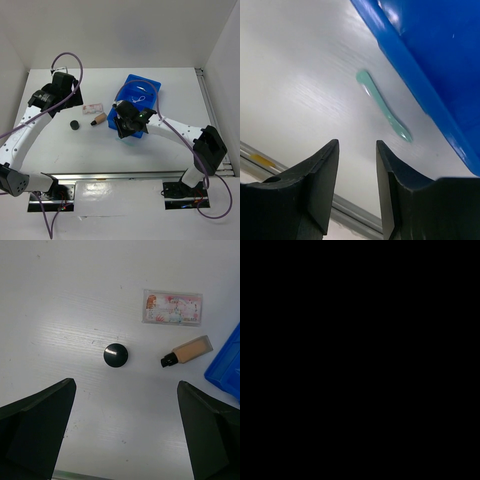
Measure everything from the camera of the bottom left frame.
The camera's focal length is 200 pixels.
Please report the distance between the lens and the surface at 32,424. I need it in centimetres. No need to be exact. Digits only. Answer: 9
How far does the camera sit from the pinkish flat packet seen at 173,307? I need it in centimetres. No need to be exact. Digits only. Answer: 38
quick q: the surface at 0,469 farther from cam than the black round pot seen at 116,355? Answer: No.
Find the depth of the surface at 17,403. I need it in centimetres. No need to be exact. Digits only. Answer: 10
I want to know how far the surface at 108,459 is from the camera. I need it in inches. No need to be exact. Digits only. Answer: 16
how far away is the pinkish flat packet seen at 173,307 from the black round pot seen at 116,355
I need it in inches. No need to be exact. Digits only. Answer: 6
